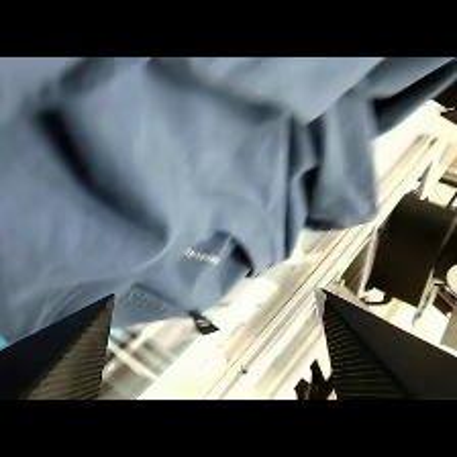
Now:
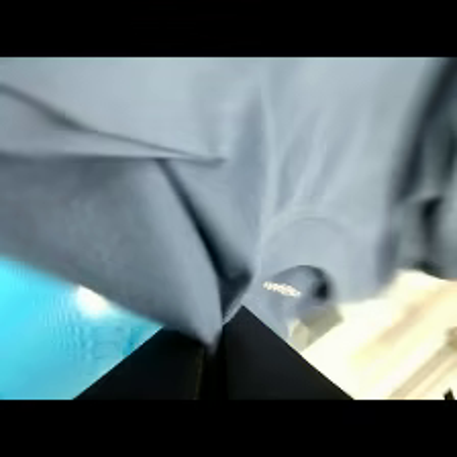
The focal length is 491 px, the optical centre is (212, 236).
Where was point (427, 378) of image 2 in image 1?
[302, 345]
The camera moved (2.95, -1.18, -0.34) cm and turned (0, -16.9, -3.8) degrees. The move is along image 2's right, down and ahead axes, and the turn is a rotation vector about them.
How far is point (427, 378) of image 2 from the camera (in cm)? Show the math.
In image 1: (302, 345)
Lens distortion: small
With the camera's turn undone = (302, 345) rotated by (0, 16.9, 3.8) degrees = (456, 368)
Shift in x = 456 − 427 = 29 px
Pixels from centre = 456 − 212 = 244 px
Depth = (focal length × move right − pixels from centre × move ahead) ÷ shift = (491 × 2.95 − 244 × (-0.34)) ÷ 29 = (1448.45 − (-82.96)) ÷ 29 = 1531.41 ÷ 29 = 52.8 cm
